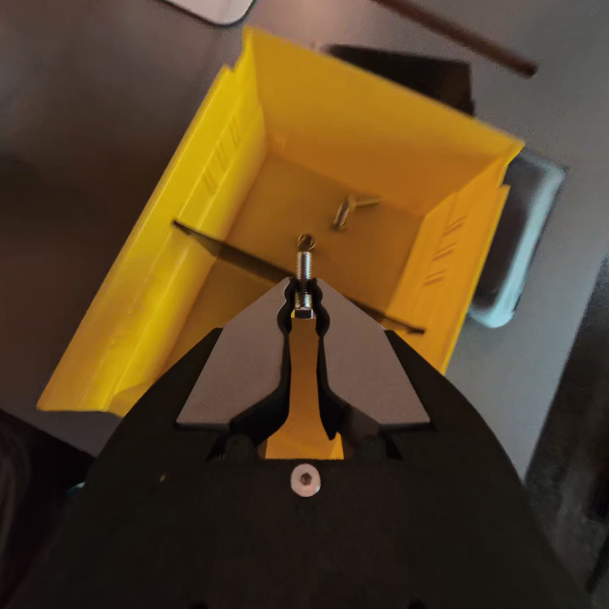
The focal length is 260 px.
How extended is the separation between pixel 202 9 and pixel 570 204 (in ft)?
1.552

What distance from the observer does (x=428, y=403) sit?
0.227 feet

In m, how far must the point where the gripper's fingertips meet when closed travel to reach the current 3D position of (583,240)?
0.342

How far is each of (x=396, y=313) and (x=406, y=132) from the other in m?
0.149

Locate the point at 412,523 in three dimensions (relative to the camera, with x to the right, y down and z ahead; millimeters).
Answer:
(19, 38, 44)

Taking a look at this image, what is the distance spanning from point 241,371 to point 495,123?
0.399 meters

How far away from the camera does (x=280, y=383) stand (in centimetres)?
7.4

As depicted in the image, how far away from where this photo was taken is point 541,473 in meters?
0.975

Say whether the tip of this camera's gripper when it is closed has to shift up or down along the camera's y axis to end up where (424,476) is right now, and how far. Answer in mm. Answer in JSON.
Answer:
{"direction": "down", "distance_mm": 48}

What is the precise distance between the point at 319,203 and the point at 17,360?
13.12 inches

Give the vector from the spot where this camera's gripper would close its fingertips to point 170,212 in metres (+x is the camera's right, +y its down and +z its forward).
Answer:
(-0.092, -0.050, 0.024)

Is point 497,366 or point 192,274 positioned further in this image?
point 497,366

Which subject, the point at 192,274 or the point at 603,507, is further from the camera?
the point at 603,507

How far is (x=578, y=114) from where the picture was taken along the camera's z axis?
0.994ft

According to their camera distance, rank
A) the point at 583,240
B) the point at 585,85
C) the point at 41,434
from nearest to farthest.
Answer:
the point at 583,240, the point at 585,85, the point at 41,434

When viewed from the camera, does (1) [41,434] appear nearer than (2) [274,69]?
No

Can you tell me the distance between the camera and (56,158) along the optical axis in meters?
0.268

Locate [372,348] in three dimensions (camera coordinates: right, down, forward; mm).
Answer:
(23, 15, 88)

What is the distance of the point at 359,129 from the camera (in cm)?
21.2

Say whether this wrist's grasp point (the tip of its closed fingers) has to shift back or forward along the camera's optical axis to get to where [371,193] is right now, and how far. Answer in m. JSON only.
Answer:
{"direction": "forward", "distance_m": 0.121}

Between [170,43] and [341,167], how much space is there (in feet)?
0.810

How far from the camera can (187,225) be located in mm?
199

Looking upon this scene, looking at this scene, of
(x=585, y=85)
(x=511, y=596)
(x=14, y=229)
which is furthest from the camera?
(x=585, y=85)

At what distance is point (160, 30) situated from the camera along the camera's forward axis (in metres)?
0.290

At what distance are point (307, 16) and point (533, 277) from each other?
395 millimetres

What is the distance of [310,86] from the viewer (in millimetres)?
197

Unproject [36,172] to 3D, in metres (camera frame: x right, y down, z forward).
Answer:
(-0.278, -0.137, 0.265)
